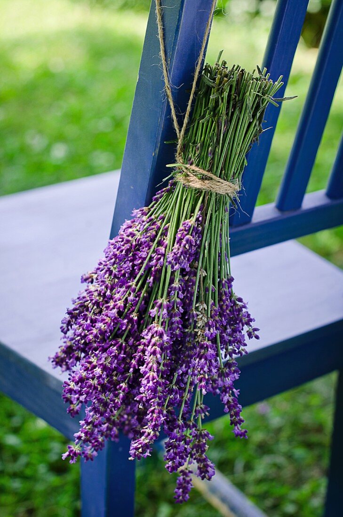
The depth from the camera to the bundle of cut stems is 64.3 cm.
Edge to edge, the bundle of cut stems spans 12.6 cm.
